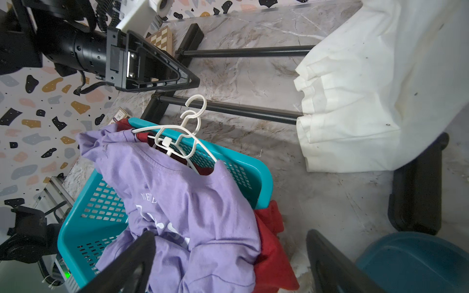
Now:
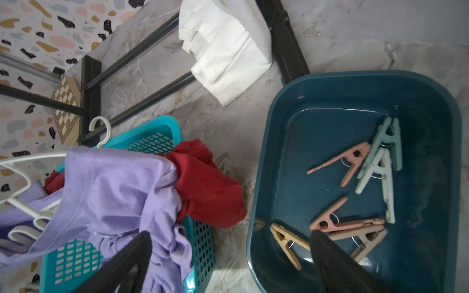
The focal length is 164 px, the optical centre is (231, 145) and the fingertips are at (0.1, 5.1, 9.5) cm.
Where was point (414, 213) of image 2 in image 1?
out of view
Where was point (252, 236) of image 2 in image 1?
out of view
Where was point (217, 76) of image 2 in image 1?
[321, 140]
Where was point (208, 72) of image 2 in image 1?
[315, 132]
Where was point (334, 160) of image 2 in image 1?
out of view
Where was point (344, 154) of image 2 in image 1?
out of view
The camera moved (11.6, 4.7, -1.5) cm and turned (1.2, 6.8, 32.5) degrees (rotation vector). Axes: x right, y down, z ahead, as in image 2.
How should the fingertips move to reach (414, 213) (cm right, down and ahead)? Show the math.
In image 1: out of view, so can't triangulate
Estimated depth ≈ 16.8 cm
Right of the camera ≈ 18.8 cm
Down from the camera ≈ 6.5 cm
Offset = (right, down, depth) − fingertips = (18.8, 6.5, 16.8) − (0.1, 5.1, 9.5) = (18.7, 1.4, 7.3) cm
Between the fingers? no
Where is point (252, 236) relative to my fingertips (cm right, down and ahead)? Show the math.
In image 1: out of view, so can't triangulate
Estimated depth ≈ 19.5 cm
Right of the camera ≈ 2.5 cm
Down from the camera ≈ 10.0 cm
Offset = (right, down, depth) − fingertips = (2.5, 10.0, 19.5) − (0.1, 5.1, 9.5) = (2.4, 4.9, 10.0) cm
Between the fingers? no
